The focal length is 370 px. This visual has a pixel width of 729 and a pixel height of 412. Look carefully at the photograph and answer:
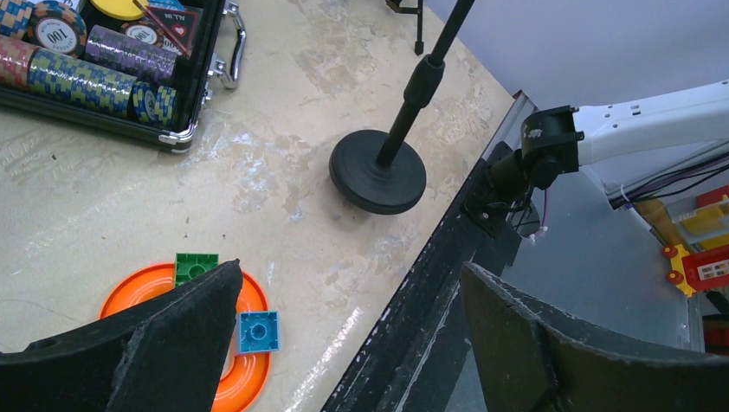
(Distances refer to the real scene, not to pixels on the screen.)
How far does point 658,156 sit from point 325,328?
715mm

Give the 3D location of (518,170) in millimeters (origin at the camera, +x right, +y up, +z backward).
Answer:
(221, 50, -531)

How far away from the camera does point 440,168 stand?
55.1 cm

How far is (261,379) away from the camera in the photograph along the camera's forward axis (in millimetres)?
311

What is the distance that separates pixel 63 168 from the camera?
31.2 centimetres

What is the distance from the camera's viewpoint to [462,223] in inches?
20.45

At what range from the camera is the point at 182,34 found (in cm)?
40.0

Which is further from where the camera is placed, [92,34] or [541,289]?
[541,289]

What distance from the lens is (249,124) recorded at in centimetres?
42.0

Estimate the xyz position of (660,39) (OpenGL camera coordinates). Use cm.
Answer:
(48.9, 27.6, -60.3)

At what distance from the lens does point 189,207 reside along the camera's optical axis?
349 millimetres

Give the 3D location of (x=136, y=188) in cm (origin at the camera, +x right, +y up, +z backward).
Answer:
(-20.4, 1.6, -33.3)

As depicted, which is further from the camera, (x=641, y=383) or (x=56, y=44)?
(x=56, y=44)

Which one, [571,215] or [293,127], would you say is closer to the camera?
[293,127]

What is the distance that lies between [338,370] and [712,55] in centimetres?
73.8

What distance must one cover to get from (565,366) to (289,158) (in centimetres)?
38.8

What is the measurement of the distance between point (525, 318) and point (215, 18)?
17.52 inches

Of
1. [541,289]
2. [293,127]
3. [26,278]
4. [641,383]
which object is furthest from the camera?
[541,289]

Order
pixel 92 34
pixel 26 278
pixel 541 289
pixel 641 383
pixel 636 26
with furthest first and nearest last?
pixel 636 26, pixel 541 289, pixel 92 34, pixel 26 278, pixel 641 383

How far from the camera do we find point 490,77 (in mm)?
745

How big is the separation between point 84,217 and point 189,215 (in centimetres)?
7.8

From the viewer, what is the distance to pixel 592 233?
26.61 inches

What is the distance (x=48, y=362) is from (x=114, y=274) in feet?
0.93
